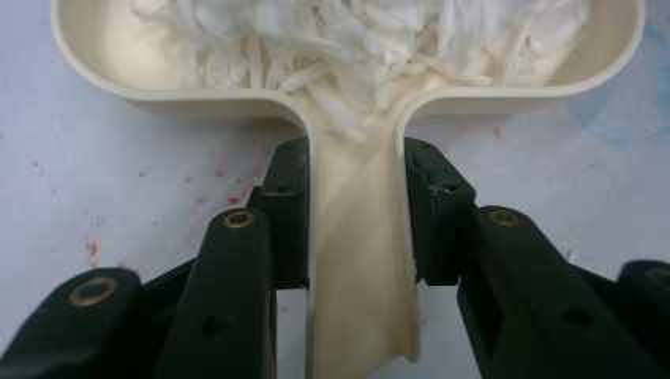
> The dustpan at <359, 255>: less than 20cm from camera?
Yep.
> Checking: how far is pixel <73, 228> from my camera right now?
12.6cm.
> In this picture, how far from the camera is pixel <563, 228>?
12.5cm.
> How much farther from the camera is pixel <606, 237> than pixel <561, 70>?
2.4cm.
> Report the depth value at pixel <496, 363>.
6.1cm.
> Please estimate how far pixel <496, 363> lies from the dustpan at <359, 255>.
4.4cm.
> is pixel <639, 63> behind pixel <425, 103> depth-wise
Yep.
